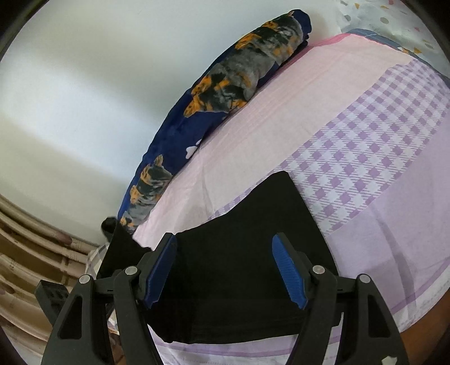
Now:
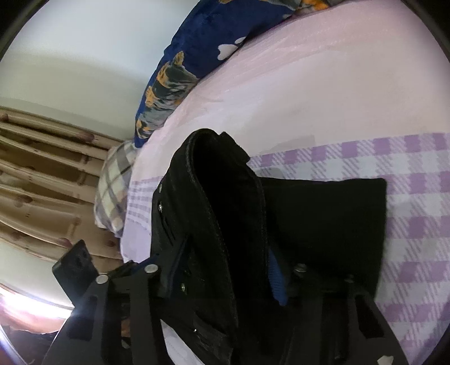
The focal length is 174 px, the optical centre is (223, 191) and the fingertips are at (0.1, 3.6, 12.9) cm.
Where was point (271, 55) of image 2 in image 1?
[221, 146]
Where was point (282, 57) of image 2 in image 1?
[228, 145]
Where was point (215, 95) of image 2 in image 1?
[191, 183]
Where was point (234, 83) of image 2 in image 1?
[206, 170]
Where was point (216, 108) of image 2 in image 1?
[195, 190]
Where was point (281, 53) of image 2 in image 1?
[227, 144]
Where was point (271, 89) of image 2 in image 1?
[228, 167]
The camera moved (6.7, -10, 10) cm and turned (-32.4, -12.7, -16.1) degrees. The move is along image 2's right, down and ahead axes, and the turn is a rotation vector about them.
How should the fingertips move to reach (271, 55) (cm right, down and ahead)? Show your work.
Match in image 1: (221, 146)
Lens distortion: too large to triangulate
Estimated depth ≈ 18.0 cm
Right of the camera ≈ 6.7 cm
Down from the camera ≈ -18.9 cm
From the fingertips = (right, down, depth) - fingertips = (6.7, -18.9, 18.0) - (0.1, 3.6, 12.9) = (6.6, -22.5, 5.1) cm
Would closing now pinch that exact spot? no
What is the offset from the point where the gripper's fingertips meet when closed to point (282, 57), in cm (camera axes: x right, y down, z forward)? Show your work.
Match in image 1: (228, 145)
Lens distortion: too large to triangulate
Estimated depth ≈ 16.3 cm
Right of the camera ≈ 7.5 cm
Down from the camera ≈ -17.1 cm
From the fingertips = (right, down, depth) - fingertips = (7.5, -17.1, 16.3) - (0.1, 3.6, 12.9) = (7.4, -20.7, 3.4) cm
Would closing now pinch that exact spot? no
